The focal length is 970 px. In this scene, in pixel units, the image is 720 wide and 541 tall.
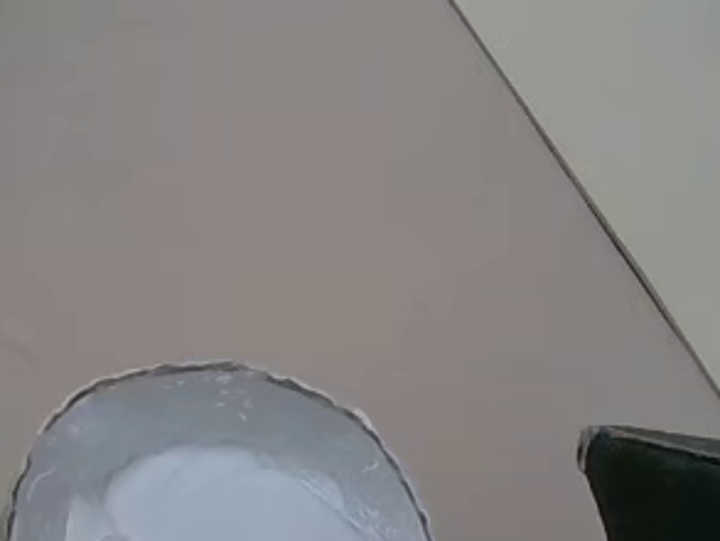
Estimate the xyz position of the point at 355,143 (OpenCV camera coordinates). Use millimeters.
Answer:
(-2, -32, 253)

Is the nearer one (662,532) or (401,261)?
(662,532)

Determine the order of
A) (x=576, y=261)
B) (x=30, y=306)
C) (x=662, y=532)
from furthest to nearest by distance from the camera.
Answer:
(x=576, y=261)
(x=30, y=306)
(x=662, y=532)

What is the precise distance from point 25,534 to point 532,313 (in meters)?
0.160

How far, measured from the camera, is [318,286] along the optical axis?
0.747 ft

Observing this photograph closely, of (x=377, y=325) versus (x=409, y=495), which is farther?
(x=377, y=325)

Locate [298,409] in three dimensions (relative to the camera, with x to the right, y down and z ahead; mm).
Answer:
(-8, 17, 121)

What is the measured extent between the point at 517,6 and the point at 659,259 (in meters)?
0.085

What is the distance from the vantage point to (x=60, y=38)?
24.2 centimetres

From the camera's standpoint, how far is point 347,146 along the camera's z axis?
252 mm

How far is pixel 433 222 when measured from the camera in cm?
24.7

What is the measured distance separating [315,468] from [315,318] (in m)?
0.105

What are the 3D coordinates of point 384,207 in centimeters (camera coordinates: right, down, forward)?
(0.6, -1.5, 24.5)

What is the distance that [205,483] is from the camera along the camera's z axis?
0.114 metres

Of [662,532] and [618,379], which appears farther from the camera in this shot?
[618,379]

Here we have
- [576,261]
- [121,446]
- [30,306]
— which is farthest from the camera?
[576,261]

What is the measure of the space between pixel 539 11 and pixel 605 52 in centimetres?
2.2

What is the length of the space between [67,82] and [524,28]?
0.130 metres

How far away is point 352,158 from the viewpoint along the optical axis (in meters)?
0.250

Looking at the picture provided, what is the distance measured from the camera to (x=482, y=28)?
11.26 inches

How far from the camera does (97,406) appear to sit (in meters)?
0.112

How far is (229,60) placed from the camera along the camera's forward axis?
255 millimetres
